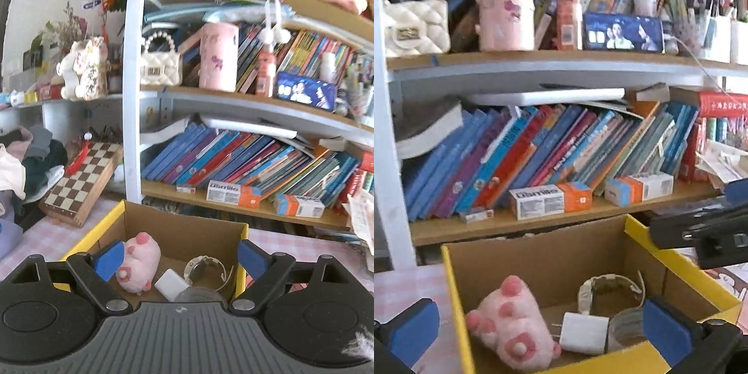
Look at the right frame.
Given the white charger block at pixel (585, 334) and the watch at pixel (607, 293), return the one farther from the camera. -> I'd go with the watch.
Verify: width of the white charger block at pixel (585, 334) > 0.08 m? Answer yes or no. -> No.
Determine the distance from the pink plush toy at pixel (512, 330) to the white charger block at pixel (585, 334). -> approx 0.084 m
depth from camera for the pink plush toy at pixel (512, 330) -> Around 0.355 m.
